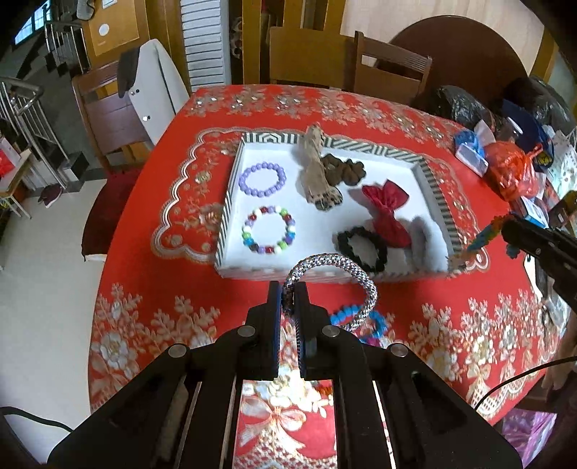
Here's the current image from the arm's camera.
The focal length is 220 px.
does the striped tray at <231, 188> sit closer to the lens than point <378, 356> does no
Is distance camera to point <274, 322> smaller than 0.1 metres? yes
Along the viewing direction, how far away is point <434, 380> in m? 0.045 metres
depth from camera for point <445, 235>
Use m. 0.286 metres
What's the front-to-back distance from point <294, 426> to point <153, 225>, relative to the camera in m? 0.105 metres
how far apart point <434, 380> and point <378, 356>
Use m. 0.024 metres
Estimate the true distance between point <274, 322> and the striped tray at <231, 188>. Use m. 0.224 metres
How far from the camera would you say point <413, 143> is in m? 0.429 metres
